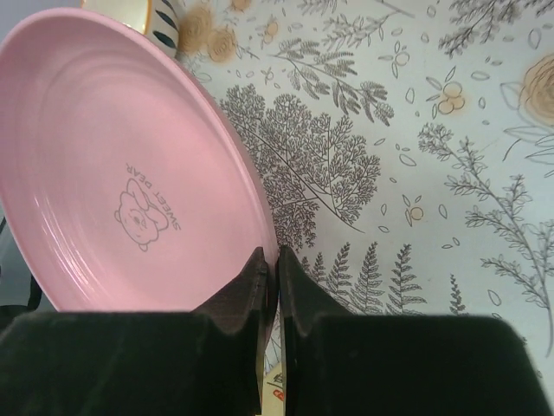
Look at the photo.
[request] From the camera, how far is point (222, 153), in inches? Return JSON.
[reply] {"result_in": 5.6}
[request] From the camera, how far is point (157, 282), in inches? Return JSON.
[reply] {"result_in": 7.7}
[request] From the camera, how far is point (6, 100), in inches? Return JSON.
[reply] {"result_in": 7.0}
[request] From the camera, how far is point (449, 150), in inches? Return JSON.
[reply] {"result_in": 7.5}
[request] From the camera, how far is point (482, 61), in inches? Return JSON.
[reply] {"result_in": 7.2}
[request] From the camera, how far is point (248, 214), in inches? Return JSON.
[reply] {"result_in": 5.8}
